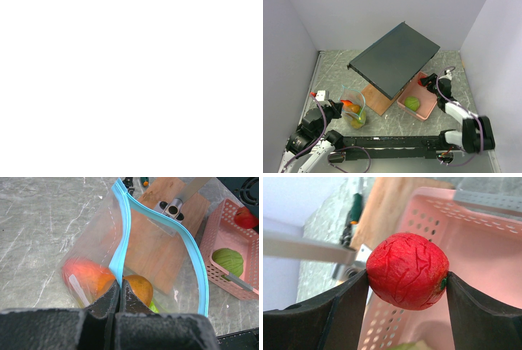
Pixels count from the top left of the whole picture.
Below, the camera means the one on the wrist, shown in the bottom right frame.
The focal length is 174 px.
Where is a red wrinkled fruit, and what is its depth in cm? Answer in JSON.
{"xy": [407, 271], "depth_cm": 12.1}
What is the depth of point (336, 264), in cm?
32.8
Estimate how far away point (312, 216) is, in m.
0.74
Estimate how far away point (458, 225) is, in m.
0.25
